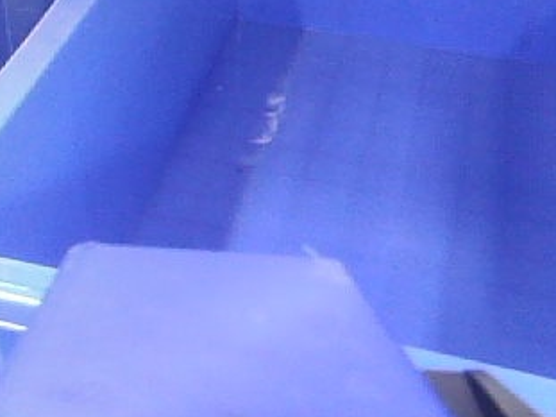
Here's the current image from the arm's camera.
Camera-to-large blue crate seen at 77,61 range? Answer: Maybe 394 mm.
How far back from the lens is the surface at 553,323? Answer: The surface at 553,323 sits about 498 mm away.
What's farther from the viewpoint: the surface at 79,31 or the surface at 395,296? Answer: I'd go with the surface at 395,296.
The surface at 40,349 and the surface at 29,18: how much farther off is the second one? Answer: 552 mm more distance.
How much distance lies between the large blue crate seen at 77,61 and the surface at 79,31, point to point? Answer: Roughly 14 mm.
How far is the surface at 433,308 from where the picture was taken? Answer: Maybe 500 mm.
